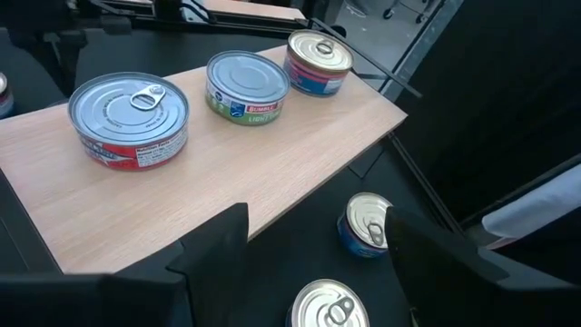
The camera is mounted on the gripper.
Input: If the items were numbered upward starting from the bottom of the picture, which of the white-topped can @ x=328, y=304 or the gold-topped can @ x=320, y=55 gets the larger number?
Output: The gold-topped can
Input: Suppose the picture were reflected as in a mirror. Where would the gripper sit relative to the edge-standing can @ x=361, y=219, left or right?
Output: Right
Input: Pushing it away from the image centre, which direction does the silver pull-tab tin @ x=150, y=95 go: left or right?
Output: Left
